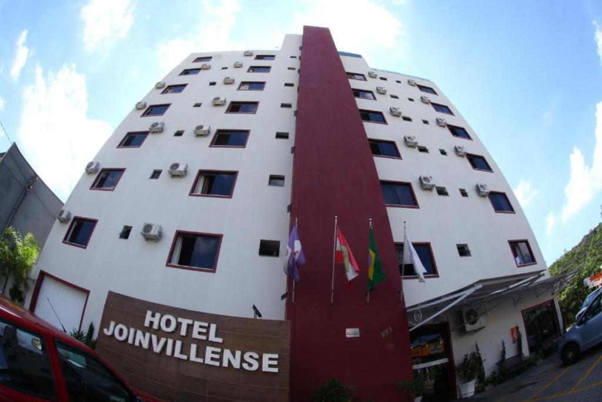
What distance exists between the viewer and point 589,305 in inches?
353

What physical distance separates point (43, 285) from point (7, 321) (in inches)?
509

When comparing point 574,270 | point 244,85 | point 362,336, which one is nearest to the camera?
point 362,336

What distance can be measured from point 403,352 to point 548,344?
31.9 ft

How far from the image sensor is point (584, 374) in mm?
8047

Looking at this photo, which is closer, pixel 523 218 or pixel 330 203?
pixel 330 203

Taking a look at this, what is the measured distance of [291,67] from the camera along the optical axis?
2103 centimetres

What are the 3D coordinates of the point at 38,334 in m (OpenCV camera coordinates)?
(-2.94, 1.49, 2.99)

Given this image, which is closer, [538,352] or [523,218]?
[538,352]

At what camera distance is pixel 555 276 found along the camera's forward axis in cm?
1245

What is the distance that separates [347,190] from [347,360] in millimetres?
6029

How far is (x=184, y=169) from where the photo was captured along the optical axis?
12805 mm

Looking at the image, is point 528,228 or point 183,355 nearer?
point 183,355

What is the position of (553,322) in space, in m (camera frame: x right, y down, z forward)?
(13.13, 6.33, 13.89)

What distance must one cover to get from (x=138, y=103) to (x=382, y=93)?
17604mm

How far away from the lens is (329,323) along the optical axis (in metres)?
8.45

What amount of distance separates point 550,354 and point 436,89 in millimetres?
21013

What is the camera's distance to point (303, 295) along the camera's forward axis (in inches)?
345

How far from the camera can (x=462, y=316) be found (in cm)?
1091

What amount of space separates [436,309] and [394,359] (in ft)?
10.2

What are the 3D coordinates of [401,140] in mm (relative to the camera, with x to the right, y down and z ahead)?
(6168, -3726, 16438)

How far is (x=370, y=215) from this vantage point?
10.6m

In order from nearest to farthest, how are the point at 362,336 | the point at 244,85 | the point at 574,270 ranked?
1. the point at 362,336
2. the point at 574,270
3. the point at 244,85
